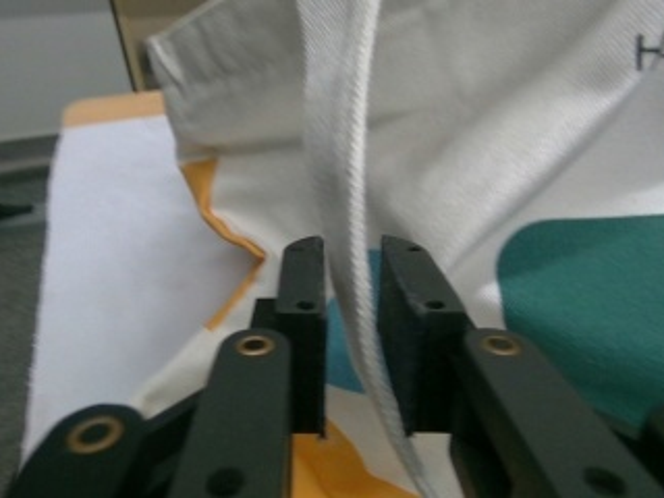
viewer distance to pixel (137, 328) (cm) = 24.7
point-to-point distance pixel (125, 204)–pixel (11, 177) (cm) = 129.8
Euclidean pixel (447, 424)–pixel (137, 328) (cm) = 21.1
depth order pixel (125, 204) vs pixel (115, 324) - farther = pixel (125, 204)
pixel (447, 424) distance from lens (cm) = 8.1
range to pixel (11, 177) (cm) = 130.7
pixel (584, 472) depth (cm) = 4.7
